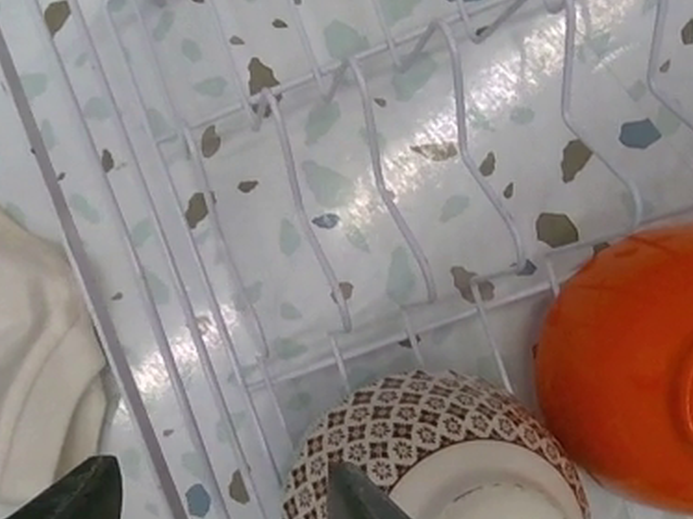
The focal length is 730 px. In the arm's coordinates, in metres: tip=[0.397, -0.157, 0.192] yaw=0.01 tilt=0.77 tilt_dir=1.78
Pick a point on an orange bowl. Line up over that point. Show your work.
Orange bowl: pixel (688, 366)
Spot straight below the gripper: (312, 373)
Error right in the picture ≈ 0.125 m
Error up in the picture ≈ 0.014 m
Picture right, in the arm's axes = (cos(yaw), sin(yaw)) = (cos(0.01), sin(0.01)) = (1.000, 0.010)
Picture up, in the arm's axes = (-sin(yaw), cos(yaw)) = (-0.010, 1.000)
Move = error right · picture right + error up · picture up = 0.125 · (1.000, 0.010) + 0.014 · (-0.010, 1.000) = (0.125, 0.015) m
Target = tip + move = (0.397, -0.157) + (0.125, 0.015) = (0.522, -0.142) m
Length of the move = √(0.125² + 0.015²) = 0.126 m
Lined up to begin with (within 0.02 m)? 0.126 ≥ 0.02, so no
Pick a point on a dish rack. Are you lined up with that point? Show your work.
Dish rack: pixel (371, 121)
Spot straight below the gripper: (312, 373)
Error right in the picture ≈ 0.024 m
Error up in the picture ≈ 0.108 m
Picture right, in the arm's axes = (cos(yaw), sin(yaw)) = (cos(0.01), sin(0.01)) = (1.000, 0.010)
Picture up, in the arm's axes = (-sin(yaw), cos(yaw)) = (-0.010, 1.000)
Move = error right · picture right + error up · picture up = 0.024 · (1.000, 0.010) + 0.108 · (-0.010, 1.000) = (0.023, 0.108) m
Target = tip + move = (0.397, -0.157) + (0.023, 0.108) = (0.420, -0.049) m
Length of the move = √(0.023² + 0.108²) = 0.110 m
Lined up (within 0.02 m)? 0.110 ≥ 0.02, so no
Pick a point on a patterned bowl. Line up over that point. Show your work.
Patterned bowl: pixel (445, 442)
Spot straight below the gripper: (312, 373)
Error right in the picture ≈ 0.052 m
Error up in the picture ≈ -0.012 m
Picture right, in the arm's axes = (cos(yaw), sin(yaw)) = (cos(0.01), sin(0.01)) = (1.000, 0.010)
Picture up, in the arm's axes = (-sin(yaw), cos(yaw)) = (-0.010, 1.000)
Move = error right · picture right + error up · picture up = 0.052 · (1.000, 0.010) + (-0.012) · (-0.010, 1.000) = (0.052, -0.011) m
Target = tip + move = (0.397, -0.157) + (0.052, -0.011) = (0.449, -0.168) m
Length of the move = √(0.052² + (-0.011)²) = 0.053 m
Lined up to begin with (within 0.02 m)? 0.053 ≥ 0.02, so no
